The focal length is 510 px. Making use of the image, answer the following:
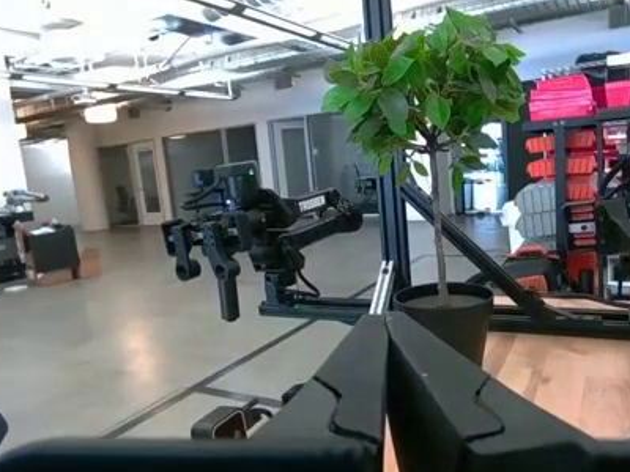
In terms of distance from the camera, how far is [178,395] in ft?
8.920

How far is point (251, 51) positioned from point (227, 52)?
0.857 ft

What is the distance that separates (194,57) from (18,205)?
8.514 feet

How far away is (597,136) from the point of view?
8.260ft

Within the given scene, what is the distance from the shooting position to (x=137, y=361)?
10.788 ft

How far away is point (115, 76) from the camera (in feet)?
19.018

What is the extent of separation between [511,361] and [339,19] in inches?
208.26

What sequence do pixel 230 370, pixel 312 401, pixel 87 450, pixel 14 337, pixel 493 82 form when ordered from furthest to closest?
pixel 14 337, pixel 230 370, pixel 493 82, pixel 312 401, pixel 87 450

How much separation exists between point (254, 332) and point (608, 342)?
3.126 meters

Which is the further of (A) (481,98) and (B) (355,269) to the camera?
(B) (355,269)

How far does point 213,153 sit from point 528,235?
3.940 m

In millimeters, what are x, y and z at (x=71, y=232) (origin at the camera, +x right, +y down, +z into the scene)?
(-2707, -42, 5728)

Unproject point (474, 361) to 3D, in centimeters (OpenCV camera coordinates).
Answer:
(18.9, 14.8, 59.2)

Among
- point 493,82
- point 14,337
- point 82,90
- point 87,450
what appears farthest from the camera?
point 82,90

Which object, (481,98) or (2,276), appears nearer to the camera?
(481,98)

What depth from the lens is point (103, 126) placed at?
20.035ft

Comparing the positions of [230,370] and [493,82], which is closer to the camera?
[493,82]

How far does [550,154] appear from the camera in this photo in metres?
2.759

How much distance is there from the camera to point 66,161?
6029 millimetres

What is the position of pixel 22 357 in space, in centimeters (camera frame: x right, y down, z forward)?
(-205.3, 85.9, 359.7)

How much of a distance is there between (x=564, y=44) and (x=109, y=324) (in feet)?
17.336

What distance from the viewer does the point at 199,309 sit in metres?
4.391

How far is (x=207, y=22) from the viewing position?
533.6 cm
